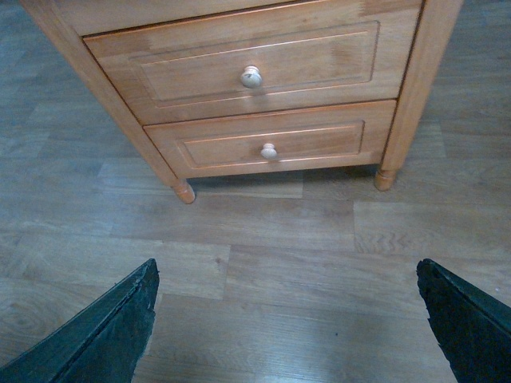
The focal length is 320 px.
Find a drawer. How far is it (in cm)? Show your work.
Position in the image: (343, 135)
Endpoints: (162, 153), (388, 131)
Size in the image = sqrt((388 - 162)^2 + (153 - 131)^2) = 227 px
Physical size: about 36.1 cm
Distance = focal length * physical size / size in the image = 320 * 36.1 / 227 = 50.9 cm
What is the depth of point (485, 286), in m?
0.523
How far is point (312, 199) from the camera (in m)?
0.666
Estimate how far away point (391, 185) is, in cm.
62.2
